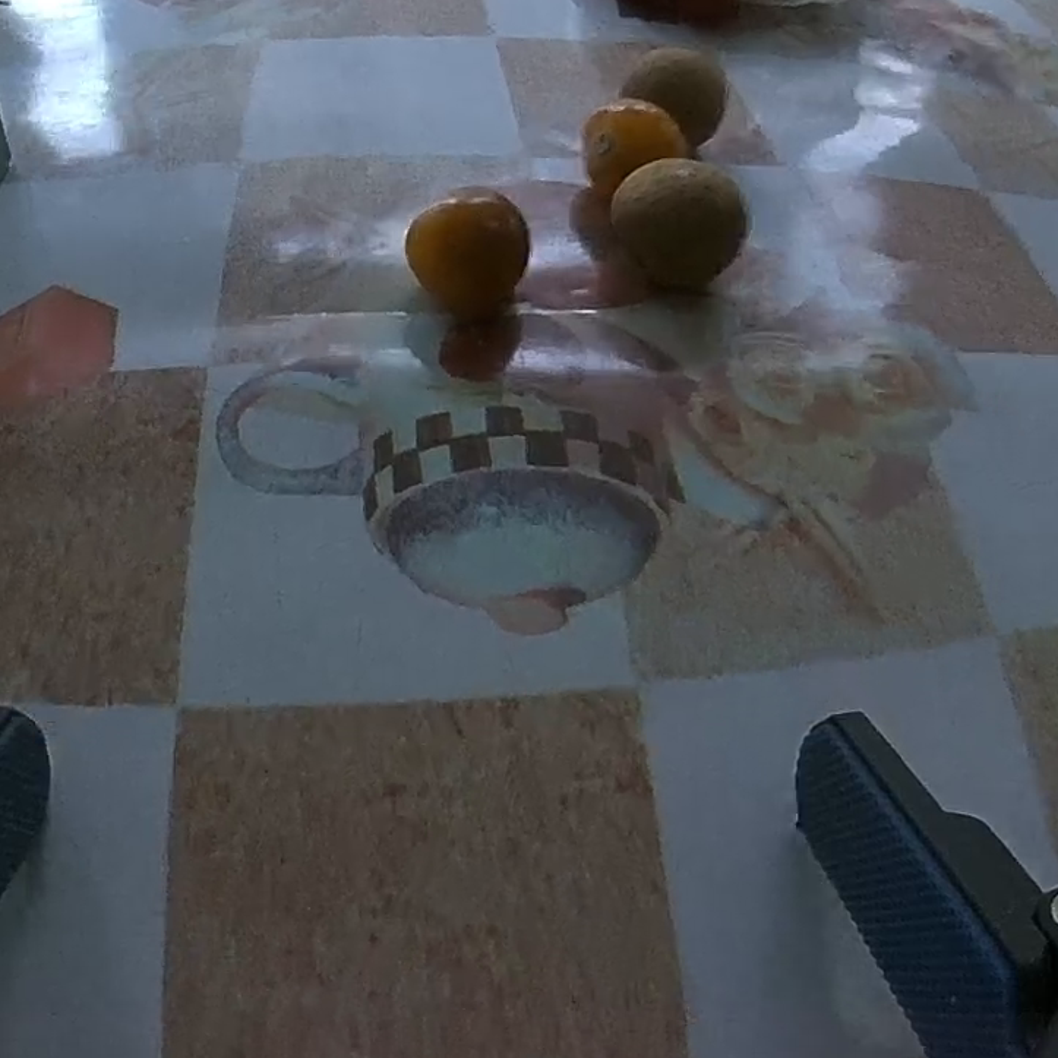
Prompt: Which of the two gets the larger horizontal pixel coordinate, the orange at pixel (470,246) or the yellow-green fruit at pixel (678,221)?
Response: the yellow-green fruit

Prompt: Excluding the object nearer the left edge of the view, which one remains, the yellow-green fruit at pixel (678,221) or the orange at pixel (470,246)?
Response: the yellow-green fruit

